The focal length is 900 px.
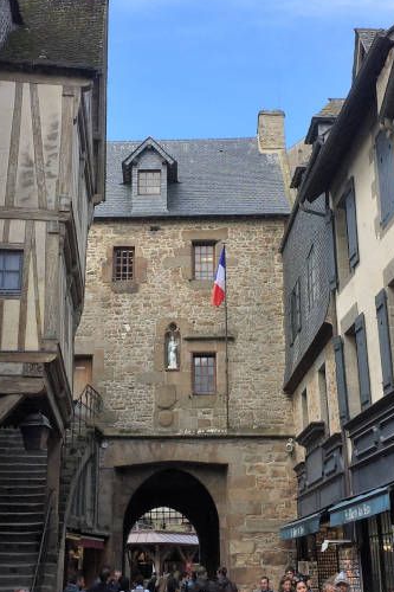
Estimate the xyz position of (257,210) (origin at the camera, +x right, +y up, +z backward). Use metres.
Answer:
(1.57, 2.23, -23.23)

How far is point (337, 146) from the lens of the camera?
545 inches

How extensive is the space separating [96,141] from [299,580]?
1191cm

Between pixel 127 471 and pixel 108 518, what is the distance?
1.24 meters

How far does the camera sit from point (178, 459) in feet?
69.7

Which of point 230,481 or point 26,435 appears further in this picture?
point 230,481

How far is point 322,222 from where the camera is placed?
16.4m

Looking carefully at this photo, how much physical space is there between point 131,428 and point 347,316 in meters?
8.82

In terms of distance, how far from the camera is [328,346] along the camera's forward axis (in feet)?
52.7

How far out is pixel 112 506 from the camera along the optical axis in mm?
21130

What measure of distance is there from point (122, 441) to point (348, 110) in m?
11.3

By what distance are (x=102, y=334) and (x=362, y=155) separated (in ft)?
34.9

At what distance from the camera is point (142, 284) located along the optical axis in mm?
22589

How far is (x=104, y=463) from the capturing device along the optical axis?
21.2 metres

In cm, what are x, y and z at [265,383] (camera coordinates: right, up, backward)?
(167, -211, -2183)

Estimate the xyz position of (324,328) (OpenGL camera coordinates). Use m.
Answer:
(2.23, -0.57, -15.61)

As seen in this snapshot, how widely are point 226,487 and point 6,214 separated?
10849 millimetres

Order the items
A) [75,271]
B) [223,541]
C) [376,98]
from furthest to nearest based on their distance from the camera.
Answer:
[223,541], [75,271], [376,98]

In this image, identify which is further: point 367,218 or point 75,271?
point 75,271

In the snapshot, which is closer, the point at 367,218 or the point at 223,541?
the point at 367,218

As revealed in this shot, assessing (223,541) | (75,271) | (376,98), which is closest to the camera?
(376,98)

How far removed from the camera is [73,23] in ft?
50.9

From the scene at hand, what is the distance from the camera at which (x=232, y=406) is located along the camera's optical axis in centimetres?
2165
